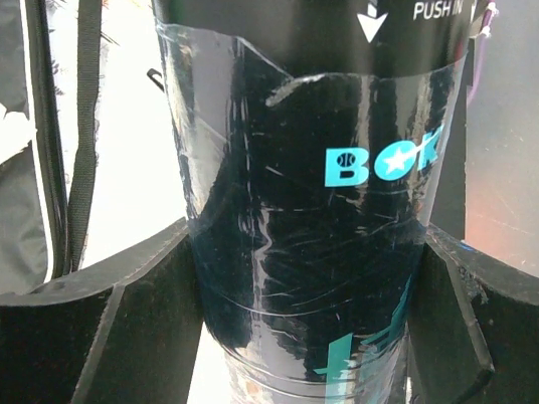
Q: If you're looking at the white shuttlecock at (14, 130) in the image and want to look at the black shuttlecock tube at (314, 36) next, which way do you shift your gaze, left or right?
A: right
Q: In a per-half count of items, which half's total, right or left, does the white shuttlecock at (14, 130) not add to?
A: right
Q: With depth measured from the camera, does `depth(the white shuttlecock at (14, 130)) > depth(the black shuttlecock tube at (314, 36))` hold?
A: yes
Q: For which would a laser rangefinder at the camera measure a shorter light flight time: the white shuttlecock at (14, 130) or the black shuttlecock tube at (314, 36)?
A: the black shuttlecock tube
